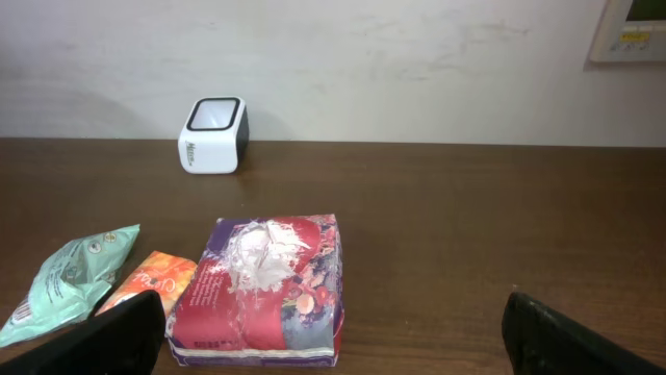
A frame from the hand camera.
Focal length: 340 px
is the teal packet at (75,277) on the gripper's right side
No
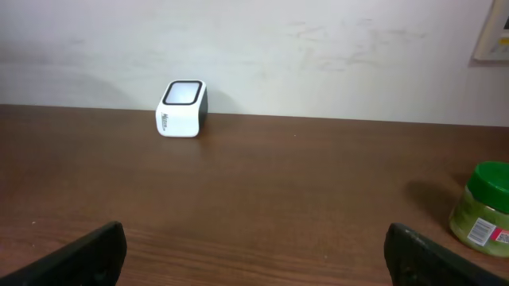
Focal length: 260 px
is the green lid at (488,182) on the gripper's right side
Yes
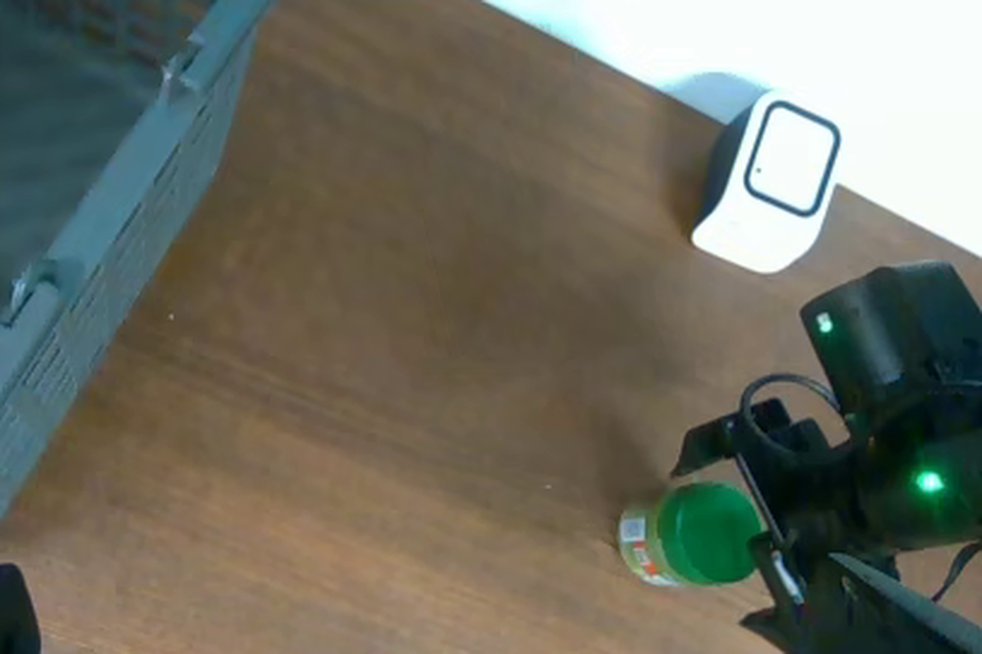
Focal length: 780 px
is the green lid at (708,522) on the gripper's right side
Yes
